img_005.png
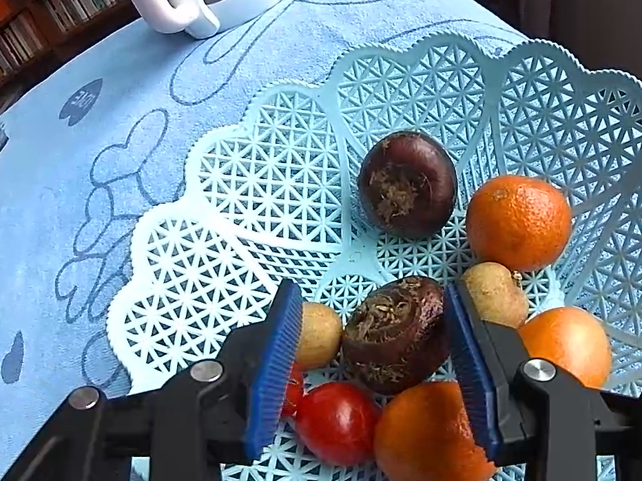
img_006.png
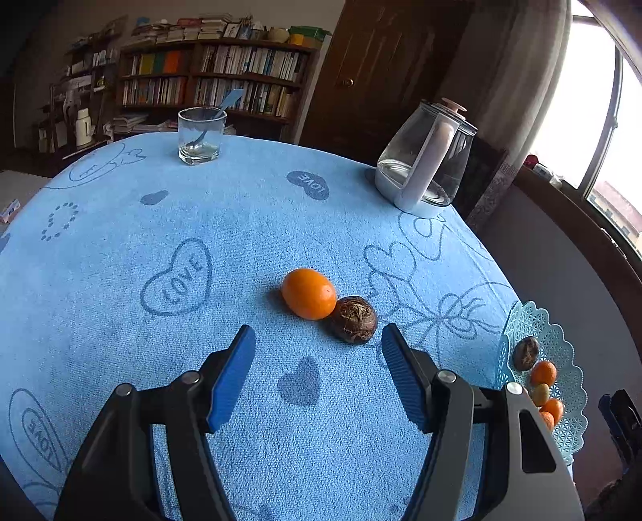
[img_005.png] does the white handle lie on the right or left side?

Left.

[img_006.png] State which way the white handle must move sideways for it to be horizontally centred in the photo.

Left.

